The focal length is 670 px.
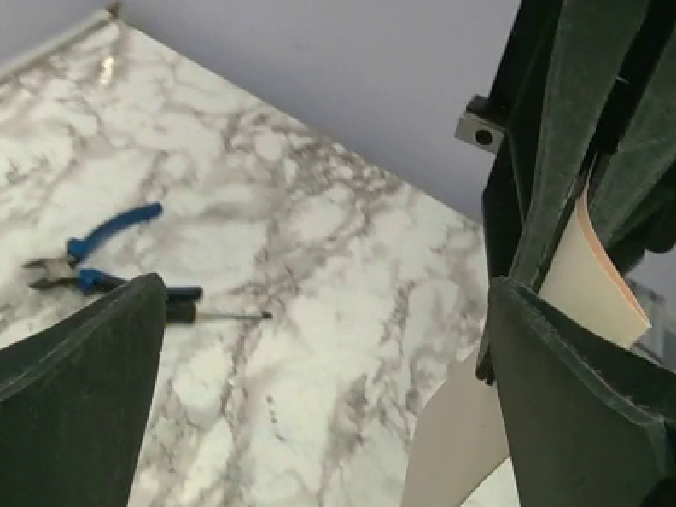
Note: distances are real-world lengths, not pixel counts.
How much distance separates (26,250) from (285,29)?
1.381 feet

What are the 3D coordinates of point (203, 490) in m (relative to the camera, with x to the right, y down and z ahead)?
(-0.104, 0.183, 0.534)

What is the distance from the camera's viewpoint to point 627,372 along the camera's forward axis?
0.297ft

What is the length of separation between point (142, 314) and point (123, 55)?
78.6 centimetres

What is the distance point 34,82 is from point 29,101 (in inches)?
1.40

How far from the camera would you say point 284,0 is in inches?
32.08

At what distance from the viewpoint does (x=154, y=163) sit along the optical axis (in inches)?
29.00

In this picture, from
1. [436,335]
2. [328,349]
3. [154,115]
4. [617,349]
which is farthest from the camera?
[154,115]

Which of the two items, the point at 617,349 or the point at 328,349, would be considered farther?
the point at 328,349

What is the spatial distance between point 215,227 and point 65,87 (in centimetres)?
25.4

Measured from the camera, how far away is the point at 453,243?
0.82 meters

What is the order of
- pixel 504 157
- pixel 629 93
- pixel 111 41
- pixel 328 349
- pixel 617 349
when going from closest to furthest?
pixel 617 349, pixel 629 93, pixel 504 157, pixel 328 349, pixel 111 41

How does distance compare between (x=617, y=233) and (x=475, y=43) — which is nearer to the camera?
(x=617, y=233)

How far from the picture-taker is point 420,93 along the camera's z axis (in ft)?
2.68

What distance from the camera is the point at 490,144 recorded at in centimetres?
22.2

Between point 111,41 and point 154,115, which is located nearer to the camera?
point 154,115

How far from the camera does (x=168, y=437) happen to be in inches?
21.69

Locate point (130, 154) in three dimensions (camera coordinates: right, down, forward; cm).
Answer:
(-22.7, -10.9, 73.2)

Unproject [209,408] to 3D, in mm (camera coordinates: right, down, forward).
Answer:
(-109, 131, 579)

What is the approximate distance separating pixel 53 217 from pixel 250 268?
19.5 centimetres

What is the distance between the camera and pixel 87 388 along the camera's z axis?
10.7 centimetres

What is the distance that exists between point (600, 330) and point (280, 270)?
56.6 centimetres

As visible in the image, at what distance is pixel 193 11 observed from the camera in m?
0.88
